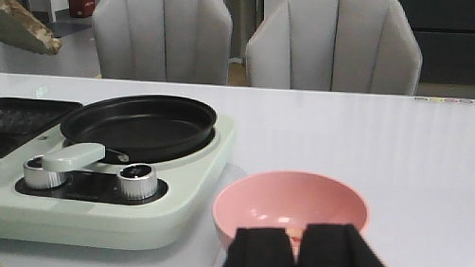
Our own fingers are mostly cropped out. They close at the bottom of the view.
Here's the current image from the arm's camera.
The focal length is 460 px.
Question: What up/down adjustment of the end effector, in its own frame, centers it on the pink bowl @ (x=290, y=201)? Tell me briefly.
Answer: Move 14.3 centimetres down.

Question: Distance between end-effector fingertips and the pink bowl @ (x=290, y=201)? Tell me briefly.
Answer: approx 32.5 centimetres

